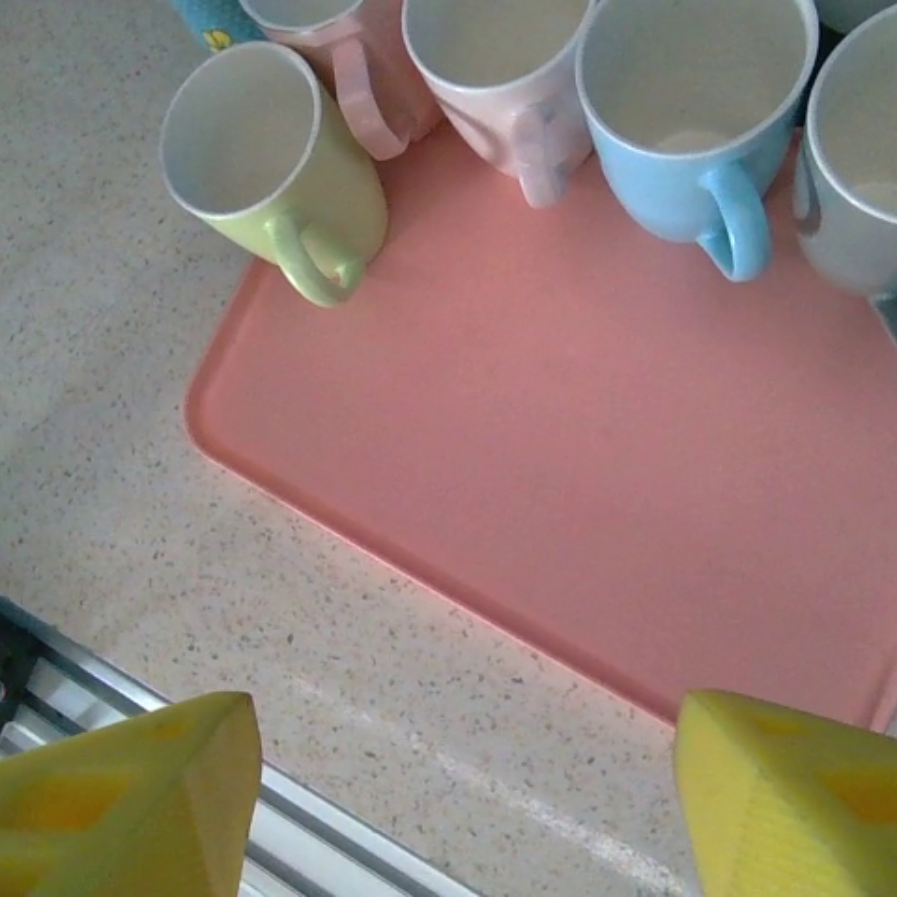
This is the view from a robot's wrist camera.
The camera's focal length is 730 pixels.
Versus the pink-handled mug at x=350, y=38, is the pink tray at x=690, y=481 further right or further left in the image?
right
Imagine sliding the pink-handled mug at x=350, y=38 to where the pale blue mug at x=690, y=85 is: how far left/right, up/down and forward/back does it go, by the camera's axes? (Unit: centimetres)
right 13.5 centimetres, down 3.2 centimetres and back 2.4 centimetres
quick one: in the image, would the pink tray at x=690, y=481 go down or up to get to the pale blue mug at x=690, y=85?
up
